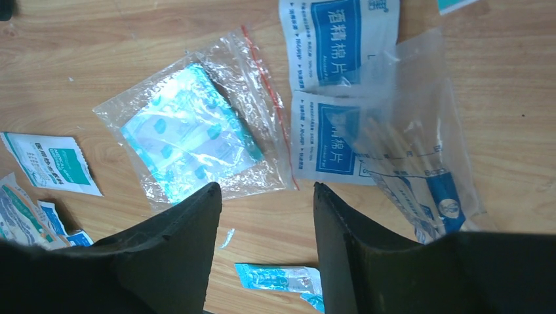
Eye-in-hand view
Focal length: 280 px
The remaining forward travel before the fingers are even with the white packet at pixel (338, 32) is 1.4 inches.
Relative to the end effector, the white packet at pixel (338, 32) falls on the right.
